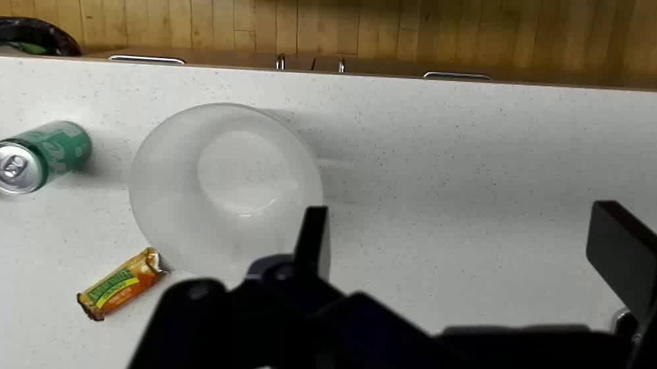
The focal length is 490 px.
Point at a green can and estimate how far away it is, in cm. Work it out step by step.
Location: (42, 153)
Endpoints: (27, 131), (46, 183)
Apparent span = sqrt((46 - 27)**2 + (183 - 131)**2) = 55 px
Physical span ~ 5.4 cm
Distance from the camera = focal length * physical span / apparent span = 490 * 5.4 / 55 = 48.1 cm
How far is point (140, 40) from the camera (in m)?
1.278
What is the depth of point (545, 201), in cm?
63.5
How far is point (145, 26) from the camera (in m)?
1.269
